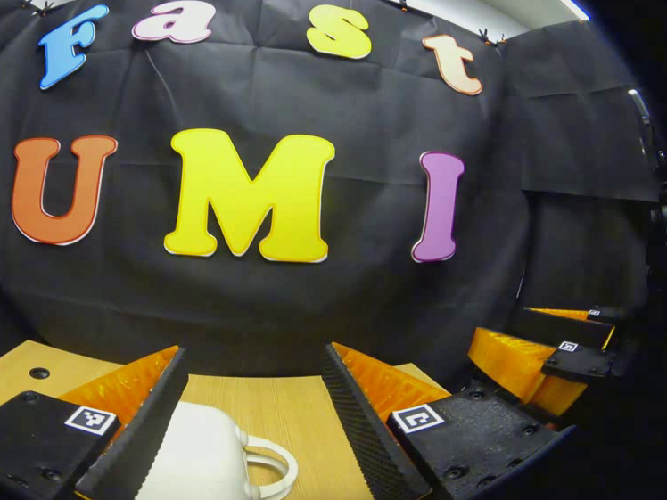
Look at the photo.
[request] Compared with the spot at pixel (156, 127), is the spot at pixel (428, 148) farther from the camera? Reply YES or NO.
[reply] YES
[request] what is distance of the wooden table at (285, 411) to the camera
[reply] 501 mm or so.
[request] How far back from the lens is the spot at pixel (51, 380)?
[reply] It's about 315 mm away.
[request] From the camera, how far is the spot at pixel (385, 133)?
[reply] I'd estimate 627 mm.
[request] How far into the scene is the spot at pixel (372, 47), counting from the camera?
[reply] Looks like 596 mm.
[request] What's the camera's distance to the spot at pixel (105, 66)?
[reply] 375 mm, roughly.
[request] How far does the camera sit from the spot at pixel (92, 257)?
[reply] Around 429 mm.
